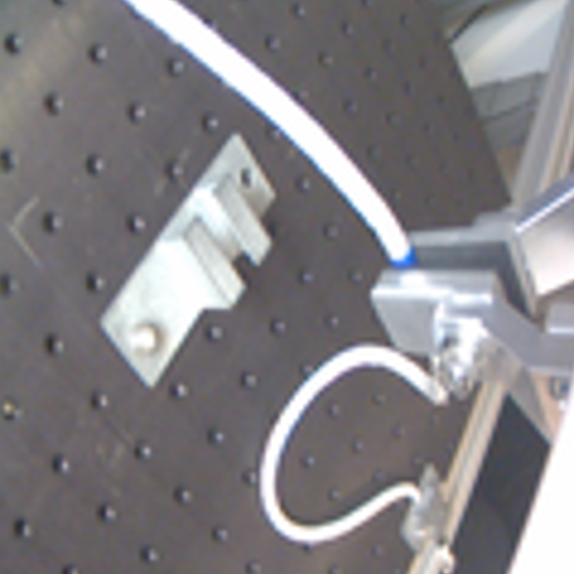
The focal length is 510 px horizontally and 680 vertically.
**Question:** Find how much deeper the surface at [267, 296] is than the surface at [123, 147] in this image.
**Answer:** About 1.7 inches

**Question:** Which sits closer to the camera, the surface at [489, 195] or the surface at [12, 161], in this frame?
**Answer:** The surface at [12, 161]

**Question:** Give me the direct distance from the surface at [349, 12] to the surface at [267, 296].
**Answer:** About 5.2 inches

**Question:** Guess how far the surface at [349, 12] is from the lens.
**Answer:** About 10.7 inches

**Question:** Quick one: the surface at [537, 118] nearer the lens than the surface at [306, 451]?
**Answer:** No

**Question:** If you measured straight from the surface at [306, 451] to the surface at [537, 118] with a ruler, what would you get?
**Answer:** About 16.6 inches

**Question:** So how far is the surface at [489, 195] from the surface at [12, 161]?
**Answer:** About 12.4 inches

